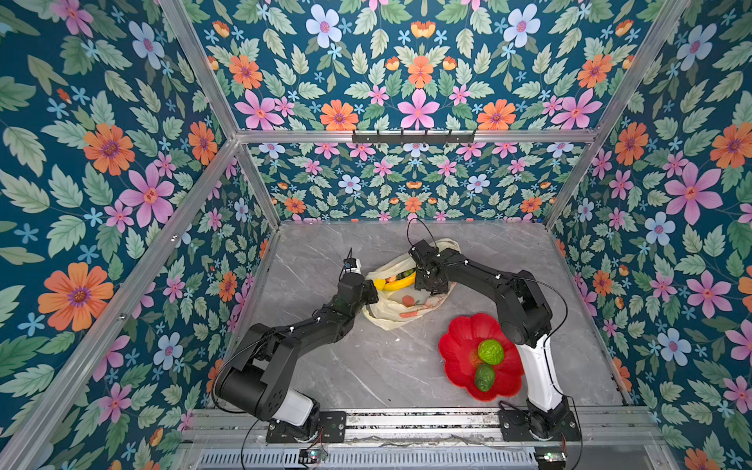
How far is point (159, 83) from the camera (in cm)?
68.2
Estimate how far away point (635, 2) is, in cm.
70.1
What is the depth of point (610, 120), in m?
0.90
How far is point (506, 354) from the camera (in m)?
0.85
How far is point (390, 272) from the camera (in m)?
0.94
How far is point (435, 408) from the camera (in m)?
0.79
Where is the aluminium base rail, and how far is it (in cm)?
(461, 429), 75.5 cm
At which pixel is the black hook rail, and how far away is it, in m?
(451, 137), 0.936 m
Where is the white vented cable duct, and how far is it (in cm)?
(435, 458), 71.6 cm
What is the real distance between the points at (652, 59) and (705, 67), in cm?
16.3
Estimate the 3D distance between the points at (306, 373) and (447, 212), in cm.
81.2
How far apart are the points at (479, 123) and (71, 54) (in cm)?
94.9
